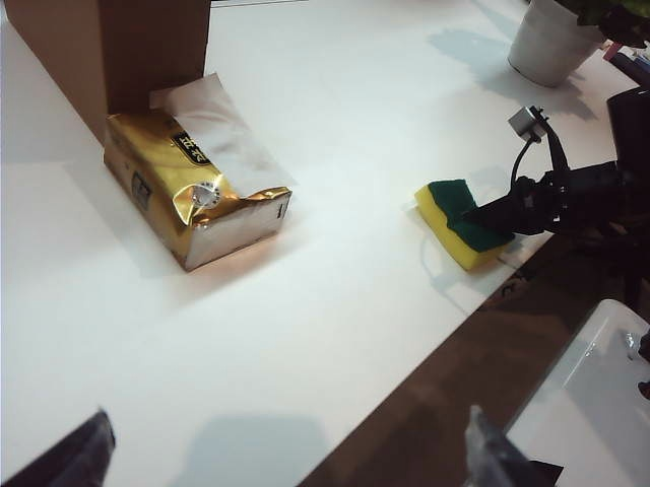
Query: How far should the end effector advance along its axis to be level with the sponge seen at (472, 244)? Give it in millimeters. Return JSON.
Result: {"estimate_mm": 354}
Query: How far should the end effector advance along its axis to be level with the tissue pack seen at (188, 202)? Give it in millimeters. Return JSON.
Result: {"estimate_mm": 258}
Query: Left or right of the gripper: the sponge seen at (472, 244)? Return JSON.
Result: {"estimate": "right"}
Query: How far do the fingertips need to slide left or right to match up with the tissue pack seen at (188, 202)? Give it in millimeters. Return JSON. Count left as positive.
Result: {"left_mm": 104}
